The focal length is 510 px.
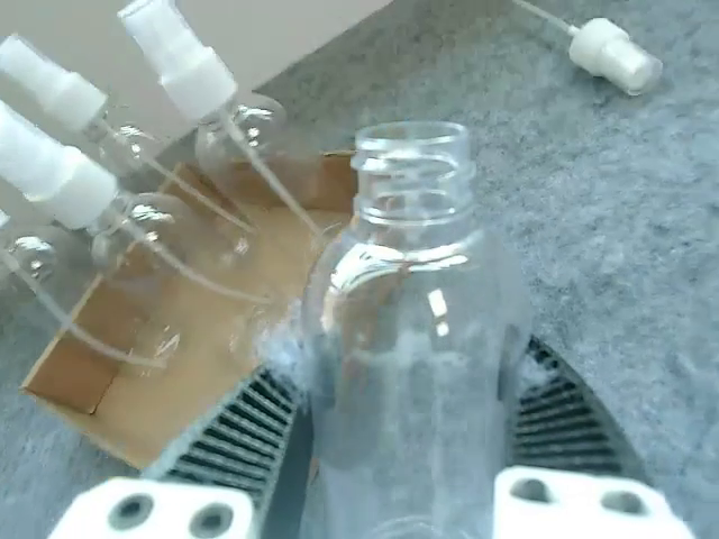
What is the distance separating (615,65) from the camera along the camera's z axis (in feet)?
0.770

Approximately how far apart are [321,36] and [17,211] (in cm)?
28.9

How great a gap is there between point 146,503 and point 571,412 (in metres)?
0.075

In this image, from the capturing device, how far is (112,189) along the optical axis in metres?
0.175

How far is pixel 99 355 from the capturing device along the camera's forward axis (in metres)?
0.274

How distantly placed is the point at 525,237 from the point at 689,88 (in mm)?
101

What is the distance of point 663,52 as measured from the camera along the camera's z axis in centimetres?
24.5

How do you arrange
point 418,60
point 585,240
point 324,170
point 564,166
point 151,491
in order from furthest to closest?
1. point 418,60
2. point 324,170
3. point 564,166
4. point 585,240
5. point 151,491

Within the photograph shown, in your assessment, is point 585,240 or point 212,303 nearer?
point 585,240

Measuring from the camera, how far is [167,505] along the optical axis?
0.244 feet

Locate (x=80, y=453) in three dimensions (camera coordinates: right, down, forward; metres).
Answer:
(-0.147, 0.097, 0.269)

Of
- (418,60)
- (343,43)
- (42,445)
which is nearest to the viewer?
(42,445)

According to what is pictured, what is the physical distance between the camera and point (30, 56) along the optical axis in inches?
8.01

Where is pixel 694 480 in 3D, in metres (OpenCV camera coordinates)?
(0.099, 0.062, 0.150)

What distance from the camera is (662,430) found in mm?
160

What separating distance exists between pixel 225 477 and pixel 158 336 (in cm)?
22.2

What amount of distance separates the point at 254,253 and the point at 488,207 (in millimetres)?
135

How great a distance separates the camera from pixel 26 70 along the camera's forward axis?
0.203 meters

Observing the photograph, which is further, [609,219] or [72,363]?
[72,363]

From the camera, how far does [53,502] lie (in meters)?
0.257

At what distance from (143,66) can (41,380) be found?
0.237 m

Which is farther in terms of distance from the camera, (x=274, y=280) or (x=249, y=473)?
(x=274, y=280)

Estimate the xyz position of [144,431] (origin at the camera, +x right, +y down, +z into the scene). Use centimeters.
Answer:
(-10.7, 8.1, 25.4)
